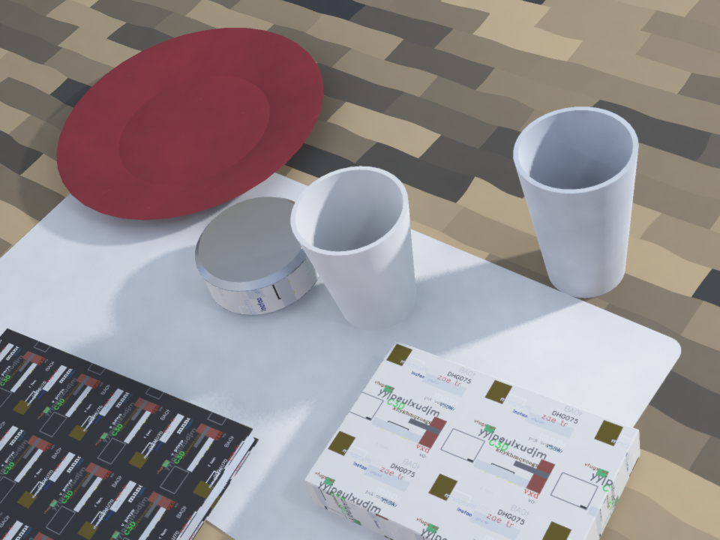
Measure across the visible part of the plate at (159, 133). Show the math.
Physical size: about 22.1 cm
Opposite edges: (58, 167), (322, 79)
Apparent size = sqrt((322 - 58)^2 + (167 - 79)^2) = 278 px
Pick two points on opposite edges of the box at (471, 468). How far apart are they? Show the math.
Physical size: about 15.8 cm
Opposite edges: (342, 421), (608, 519)
Apparent size = sqrt((608 - 342)^2 + (519 - 421)^2) = 283 px
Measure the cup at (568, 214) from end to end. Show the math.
Physical size: about 12.0 cm
Opposite edges: (560, 291), (580, 106)
Apparent size = sqrt((580 - 560)^2 + (291 - 106)^2) = 186 px
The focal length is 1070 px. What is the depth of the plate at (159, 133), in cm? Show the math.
Distance = focal length * physical size / apparent size = 1070 * 22.1 / 278 = 85.1 cm
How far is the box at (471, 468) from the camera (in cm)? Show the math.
Distance = focal length * physical size / apparent size = 1070 * 15.8 / 283 = 59.7 cm
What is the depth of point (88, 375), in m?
0.711
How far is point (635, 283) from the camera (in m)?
0.679
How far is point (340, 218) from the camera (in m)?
0.694
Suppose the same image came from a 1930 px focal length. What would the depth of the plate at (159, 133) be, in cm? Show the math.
Distance = focal length * physical size / apparent size = 1930 * 22.1 / 278 = 153.4 cm
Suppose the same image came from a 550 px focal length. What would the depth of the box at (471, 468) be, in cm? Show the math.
Distance = focal length * physical size / apparent size = 550 * 15.8 / 283 = 30.7 cm
